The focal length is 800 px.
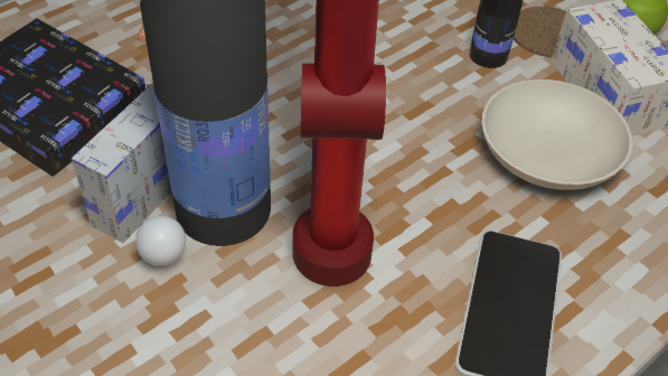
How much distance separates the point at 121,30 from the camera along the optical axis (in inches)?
35.09

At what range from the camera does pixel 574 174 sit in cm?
77.1

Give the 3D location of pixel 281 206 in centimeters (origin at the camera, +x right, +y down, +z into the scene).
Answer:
(-4.9, 1.7, 73.5)

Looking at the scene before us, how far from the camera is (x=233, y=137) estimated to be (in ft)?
1.982

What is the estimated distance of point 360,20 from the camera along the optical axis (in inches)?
19.73

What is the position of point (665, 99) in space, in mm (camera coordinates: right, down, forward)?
(318, -86, 782)

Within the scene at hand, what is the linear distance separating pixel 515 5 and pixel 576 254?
0.265 metres

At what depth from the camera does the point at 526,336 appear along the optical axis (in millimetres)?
649

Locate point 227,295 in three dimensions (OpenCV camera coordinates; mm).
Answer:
(-90, 91, 670)

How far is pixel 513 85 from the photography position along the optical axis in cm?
80.2

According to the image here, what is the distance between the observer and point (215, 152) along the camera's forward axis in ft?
2.005

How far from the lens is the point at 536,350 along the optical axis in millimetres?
641

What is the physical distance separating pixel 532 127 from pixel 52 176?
473mm

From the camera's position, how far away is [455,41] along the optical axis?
899mm

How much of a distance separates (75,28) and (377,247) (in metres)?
0.446
